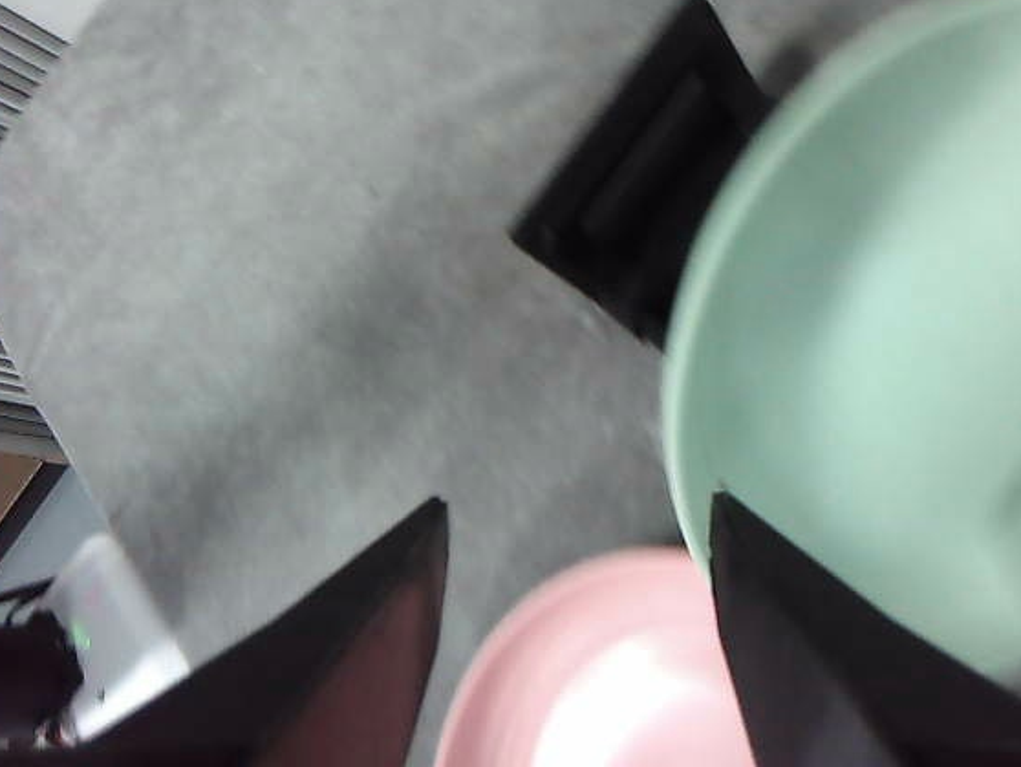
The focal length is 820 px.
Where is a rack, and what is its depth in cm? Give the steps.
Location: (641, 191)
Edges: (583, 291), (747, 72)
Apparent span = √((747 - 583)² + (291 - 72)²) = 274 px
Physical span ≈ 11.0 cm
Distance = focal length · physical span / apparent span = 820 · 11.0 / 274 = 32.9 cm
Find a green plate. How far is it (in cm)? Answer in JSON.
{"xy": [908, 328], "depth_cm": 24.6}
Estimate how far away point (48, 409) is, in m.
0.537
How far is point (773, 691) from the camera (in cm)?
9.1
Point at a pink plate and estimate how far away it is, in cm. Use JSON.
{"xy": [599, 674], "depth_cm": 33.6}
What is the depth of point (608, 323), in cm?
37.9
